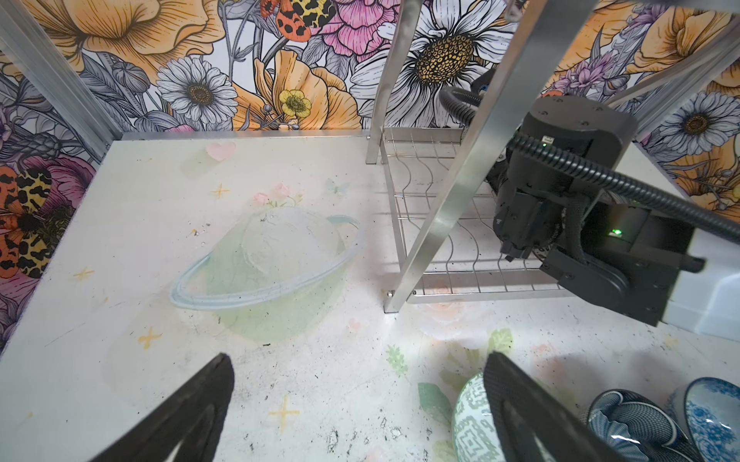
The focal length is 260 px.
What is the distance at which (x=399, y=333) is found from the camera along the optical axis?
1.129 ft

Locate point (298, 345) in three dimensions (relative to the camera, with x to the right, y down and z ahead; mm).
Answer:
(-78, 145, 326)

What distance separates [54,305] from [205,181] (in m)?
0.24

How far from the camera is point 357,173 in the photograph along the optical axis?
0.49 m

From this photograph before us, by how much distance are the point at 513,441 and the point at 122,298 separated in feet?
1.44

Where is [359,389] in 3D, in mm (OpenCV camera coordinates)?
(-1, 184, 306)

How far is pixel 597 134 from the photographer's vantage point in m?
0.18

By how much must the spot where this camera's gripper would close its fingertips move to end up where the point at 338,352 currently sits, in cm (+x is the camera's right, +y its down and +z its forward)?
(-2.6, 10.2, 23.1)

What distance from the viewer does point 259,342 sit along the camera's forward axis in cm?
32.4

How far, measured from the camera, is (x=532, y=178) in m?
0.22

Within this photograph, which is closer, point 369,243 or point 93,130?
point 369,243

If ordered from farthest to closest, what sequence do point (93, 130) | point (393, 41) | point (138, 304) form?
point (93, 130)
point (138, 304)
point (393, 41)

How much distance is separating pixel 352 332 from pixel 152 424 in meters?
0.29

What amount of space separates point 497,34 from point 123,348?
0.71 meters

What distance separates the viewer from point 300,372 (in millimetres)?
310

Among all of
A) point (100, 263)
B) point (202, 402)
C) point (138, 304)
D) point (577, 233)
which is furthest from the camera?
point (100, 263)

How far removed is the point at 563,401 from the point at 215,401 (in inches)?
16.13

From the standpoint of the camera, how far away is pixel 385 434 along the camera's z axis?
0.938 ft

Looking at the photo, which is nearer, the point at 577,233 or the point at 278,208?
the point at 577,233

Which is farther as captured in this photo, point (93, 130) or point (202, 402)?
point (93, 130)

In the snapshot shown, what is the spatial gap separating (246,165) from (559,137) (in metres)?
0.45

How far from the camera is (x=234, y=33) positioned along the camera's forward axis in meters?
0.41

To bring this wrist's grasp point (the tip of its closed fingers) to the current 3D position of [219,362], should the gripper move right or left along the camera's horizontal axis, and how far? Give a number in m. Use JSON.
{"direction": "left", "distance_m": 0.045}

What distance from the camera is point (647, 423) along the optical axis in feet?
0.91

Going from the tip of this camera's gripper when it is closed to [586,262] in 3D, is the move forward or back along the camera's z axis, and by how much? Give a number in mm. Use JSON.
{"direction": "forward", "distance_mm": 108}

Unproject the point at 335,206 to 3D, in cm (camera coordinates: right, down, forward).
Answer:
(-4.2, -2.5, 44.2)

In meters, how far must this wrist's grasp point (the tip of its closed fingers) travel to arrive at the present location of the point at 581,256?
0.21
